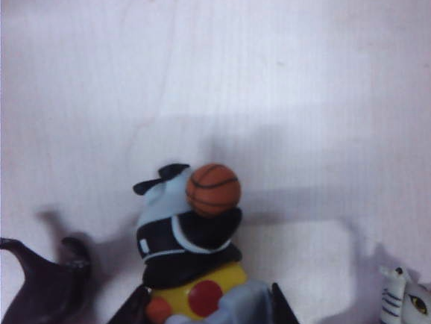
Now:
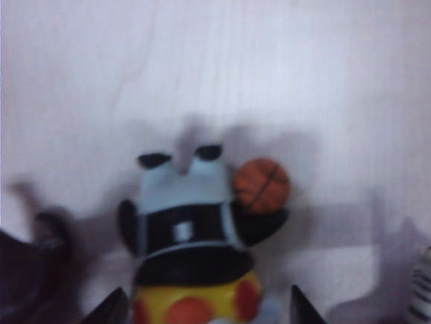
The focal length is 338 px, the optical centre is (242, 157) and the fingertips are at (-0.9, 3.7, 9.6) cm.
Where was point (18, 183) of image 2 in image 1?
[46, 211]
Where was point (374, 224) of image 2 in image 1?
[350, 248]
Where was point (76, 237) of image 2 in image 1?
[96, 258]
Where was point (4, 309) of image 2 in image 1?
[38, 318]
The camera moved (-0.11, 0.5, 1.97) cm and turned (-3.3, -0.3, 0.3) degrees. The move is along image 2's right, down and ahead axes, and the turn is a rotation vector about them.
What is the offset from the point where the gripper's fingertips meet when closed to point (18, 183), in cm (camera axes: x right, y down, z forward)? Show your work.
In image 1: (46, 211)
Lens distortion: small
With the camera's turn undone = (46, 211) rotated by (3.3, 0.3, -0.3) degrees = (50, 192)
Shift in x = 50 − 18 = 32 px
Pixels from centre = 50 − 242 = -192 px
Depth = (focal length × move right − pixels from centre × move ahead) ÷ shift = (338 × (-0.11) − (-192) × 1.97) ÷ 32 = (-37.18 − (-378.24)) ÷ 32 = 341.06 ÷ 32 = 10.7 cm
Right of the camera = (x − centre x) × depth ÷ focal length = (18 − 242) × 10.7 ÷ 338 = -7.1 cm
Down from the camera = (y − centre y) × depth ÷ focal length = (183 − 157) × 10.7 ÷ 338 = 0.8 cm
From the fingertips = (right, down, depth) − fingertips = (-7.1, 0.8, 10.7) − (-0.9, 3.7, 9.6) = (-6.2, -2.9, 1.1) cm
Is that point where the fingertips would close? no
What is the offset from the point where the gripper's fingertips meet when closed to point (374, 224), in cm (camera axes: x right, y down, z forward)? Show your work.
In image 1: (350, 248)
Lens distortion: small
With the camera's turn undone = (350, 248) rotated by (3.3, 0.3, -0.3) degrees = (351, 227)
Shift in x = 351 − 374 = -23 px
Pixels from centre = 351 − 242 = 109 px
Depth = (focal length × move right − pixels from centre × move ahead) ÷ shift = (338 × (-0.11) − 109 × 1.97) ÷ (-23) = (-37.18 − 214.73) ÷ (-23) = -251.91 ÷ (-23) = 11.0 cm
Right of the camera = (x − centre x) × depth ÷ focal length = (374 − 242) × 11.0 ÷ 338 = 4.3 cm
Down from the camera = (y − centre y) × depth ÷ focal length = (224 − 157) × 11.0 ÷ 338 = 2.2 cm
From the fingertips = (right, down, depth) − fingertips = (4.3, 2.2, 11.0) − (-0.9, 3.7, 9.6) = (5.2, -1.5, 1.4) cm
Is that point where the fingertips would close? no
